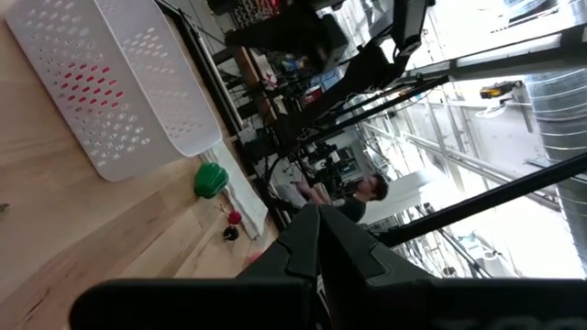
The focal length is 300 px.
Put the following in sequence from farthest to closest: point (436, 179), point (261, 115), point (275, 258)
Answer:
point (436, 179)
point (261, 115)
point (275, 258)

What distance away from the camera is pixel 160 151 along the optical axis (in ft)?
0.844

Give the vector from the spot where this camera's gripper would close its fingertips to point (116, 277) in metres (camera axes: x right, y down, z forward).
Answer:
(-0.161, 0.073, 0.137)

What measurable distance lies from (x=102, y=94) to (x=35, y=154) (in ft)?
0.219

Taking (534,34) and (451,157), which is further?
(451,157)

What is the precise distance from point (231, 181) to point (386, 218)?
4.503m

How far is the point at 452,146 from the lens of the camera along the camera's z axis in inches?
166.93

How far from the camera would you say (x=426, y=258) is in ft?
14.737

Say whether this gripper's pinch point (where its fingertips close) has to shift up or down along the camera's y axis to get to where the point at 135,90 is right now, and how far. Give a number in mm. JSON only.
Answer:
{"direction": "up", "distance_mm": 82}

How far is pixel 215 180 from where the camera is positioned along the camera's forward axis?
0.444 metres

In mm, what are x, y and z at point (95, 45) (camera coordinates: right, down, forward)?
(-160, -98, 236)

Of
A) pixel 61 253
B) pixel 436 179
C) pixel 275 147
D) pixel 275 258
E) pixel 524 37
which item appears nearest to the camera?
pixel 275 258

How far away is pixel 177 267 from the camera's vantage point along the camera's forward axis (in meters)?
0.328

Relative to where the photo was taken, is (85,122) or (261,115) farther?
(261,115)

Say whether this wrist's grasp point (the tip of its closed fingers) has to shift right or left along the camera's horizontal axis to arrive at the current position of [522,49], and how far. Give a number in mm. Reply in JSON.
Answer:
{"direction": "right", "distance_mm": 1532}

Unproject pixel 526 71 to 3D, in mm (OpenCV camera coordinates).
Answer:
(1613, -667, 2048)

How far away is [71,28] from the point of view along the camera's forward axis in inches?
9.28

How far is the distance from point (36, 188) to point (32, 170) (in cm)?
1.4

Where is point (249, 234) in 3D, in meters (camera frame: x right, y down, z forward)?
(-0.087, 0.128, 0.569)

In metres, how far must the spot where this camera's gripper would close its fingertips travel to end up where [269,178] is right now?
0.664

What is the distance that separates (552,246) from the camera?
308.8cm

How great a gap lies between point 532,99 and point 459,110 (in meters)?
1.715

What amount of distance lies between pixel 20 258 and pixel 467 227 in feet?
15.994

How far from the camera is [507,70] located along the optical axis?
217.3 cm

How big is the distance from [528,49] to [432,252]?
130.43 inches

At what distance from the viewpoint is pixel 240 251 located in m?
0.504

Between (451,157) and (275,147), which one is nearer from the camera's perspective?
(275,147)
